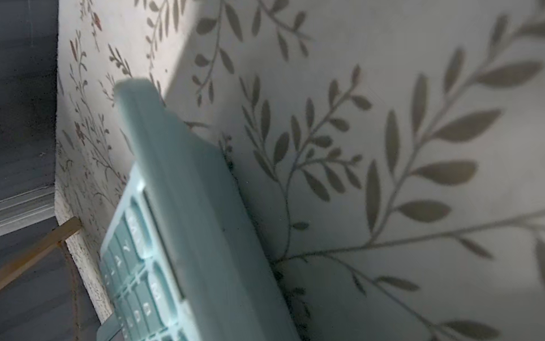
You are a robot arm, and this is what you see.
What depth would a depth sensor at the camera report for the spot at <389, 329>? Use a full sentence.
From the viewpoint of this photo, the spot at <389, 329> is 86 mm away.

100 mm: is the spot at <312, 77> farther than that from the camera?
No.

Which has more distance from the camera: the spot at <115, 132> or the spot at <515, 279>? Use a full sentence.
In this photo, of the spot at <515, 279> and the spot at <115, 132>, the more distant one is the spot at <115, 132>.

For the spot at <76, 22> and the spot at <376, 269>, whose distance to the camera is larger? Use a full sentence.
Seen from the camera, of the spot at <76, 22> and the spot at <376, 269> the further one is the spot at <76, 22>.

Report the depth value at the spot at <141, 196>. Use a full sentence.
The z-distance from the camera to the spot at <141, 196> is 98 mm.

